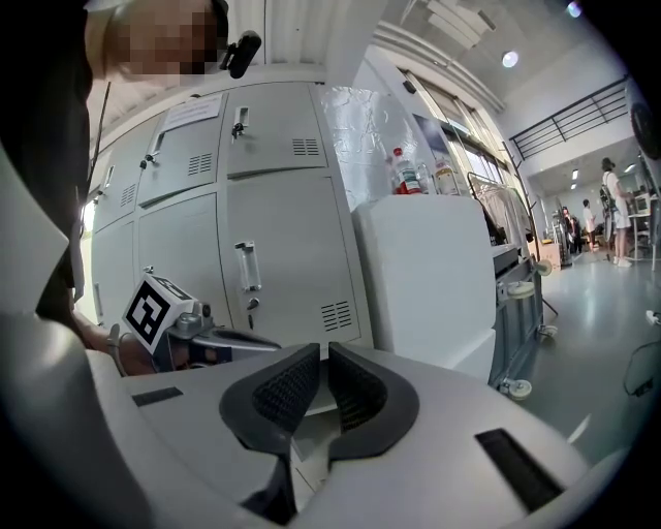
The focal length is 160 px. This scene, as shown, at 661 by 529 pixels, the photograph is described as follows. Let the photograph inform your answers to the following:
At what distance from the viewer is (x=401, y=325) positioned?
33.1cm

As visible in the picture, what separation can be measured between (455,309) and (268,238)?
20.57 inches

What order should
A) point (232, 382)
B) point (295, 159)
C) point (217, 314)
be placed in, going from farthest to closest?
point (295, 159)
point (217, 314)
point (232, 382)

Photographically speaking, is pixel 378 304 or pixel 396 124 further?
pixel 396 124

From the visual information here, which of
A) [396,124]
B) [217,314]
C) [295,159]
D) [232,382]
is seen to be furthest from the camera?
[396,124]

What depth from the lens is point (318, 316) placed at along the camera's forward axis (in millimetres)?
328

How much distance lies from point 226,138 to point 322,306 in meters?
0.49

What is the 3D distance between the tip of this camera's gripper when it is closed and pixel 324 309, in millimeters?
232

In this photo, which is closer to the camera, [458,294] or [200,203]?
[200,203]

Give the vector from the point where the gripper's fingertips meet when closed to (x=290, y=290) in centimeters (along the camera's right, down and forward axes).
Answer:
(-7.5, 0.7, 21.3)

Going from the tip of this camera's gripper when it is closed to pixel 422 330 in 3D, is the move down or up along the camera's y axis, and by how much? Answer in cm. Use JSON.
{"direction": "down", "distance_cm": 11.6}

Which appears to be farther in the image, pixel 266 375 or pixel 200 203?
pixel 200 203

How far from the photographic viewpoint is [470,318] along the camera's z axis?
371 millimetres

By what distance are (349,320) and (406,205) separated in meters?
0.31

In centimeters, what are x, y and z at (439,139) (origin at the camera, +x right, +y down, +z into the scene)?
(104.1, -115.8, 106.7)

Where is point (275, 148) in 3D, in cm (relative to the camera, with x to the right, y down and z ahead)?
(-13.7, -28.7, 33.1)

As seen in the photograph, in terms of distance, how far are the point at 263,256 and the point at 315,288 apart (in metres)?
0.13

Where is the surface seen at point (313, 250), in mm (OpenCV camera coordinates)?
(-35, -25, 336)

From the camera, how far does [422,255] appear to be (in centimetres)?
34.9

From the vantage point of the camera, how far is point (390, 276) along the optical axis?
0.34 metres

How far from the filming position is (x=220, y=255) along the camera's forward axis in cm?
29.6

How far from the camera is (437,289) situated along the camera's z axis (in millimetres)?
350

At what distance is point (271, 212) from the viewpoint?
0.32 meters

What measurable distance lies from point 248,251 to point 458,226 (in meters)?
0.56

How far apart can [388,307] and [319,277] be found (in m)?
0.17

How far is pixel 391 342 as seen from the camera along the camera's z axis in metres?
0.33

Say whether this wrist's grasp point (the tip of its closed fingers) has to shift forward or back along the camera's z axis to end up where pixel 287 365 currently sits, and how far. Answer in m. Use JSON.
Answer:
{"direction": "back", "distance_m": 0.034}
